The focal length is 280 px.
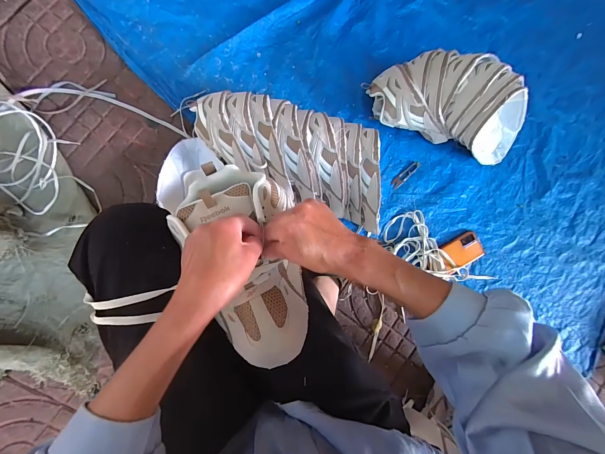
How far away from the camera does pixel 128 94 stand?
67.6 centimetres

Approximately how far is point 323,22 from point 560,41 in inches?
28.75

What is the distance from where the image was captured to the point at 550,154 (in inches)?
31.77

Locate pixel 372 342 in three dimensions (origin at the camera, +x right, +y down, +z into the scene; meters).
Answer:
(0.181, 0.298, 0.722)

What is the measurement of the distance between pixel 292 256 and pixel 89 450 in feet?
0.643

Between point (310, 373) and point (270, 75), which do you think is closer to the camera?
point (310, 373)

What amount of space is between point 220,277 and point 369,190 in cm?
44.4

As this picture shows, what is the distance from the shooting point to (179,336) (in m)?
0.211

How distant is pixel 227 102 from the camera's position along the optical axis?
569mm

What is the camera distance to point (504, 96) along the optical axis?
599 mm

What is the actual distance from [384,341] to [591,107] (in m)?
0.926

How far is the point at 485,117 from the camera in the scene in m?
0.612

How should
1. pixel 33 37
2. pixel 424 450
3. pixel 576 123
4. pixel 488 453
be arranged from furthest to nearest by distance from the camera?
pixel 576 123 → pixel 33 37 → pixel 424 450 → pixel 488 453

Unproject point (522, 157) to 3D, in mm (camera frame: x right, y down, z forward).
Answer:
(631, -199, 802)

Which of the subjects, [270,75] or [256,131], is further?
[270,75]

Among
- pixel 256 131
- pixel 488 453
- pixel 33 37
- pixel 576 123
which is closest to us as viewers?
pixel 488 453

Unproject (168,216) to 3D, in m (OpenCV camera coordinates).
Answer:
(-0.155, -0.013, 0.323)

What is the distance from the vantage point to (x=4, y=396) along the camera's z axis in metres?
0.564

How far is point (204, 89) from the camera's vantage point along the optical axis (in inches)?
27.50

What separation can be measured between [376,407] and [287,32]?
0.862m

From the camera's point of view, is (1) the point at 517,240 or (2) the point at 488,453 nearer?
(2) the point at 488,453

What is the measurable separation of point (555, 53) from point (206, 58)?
101.2 cm

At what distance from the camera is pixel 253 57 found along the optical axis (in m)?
0.729
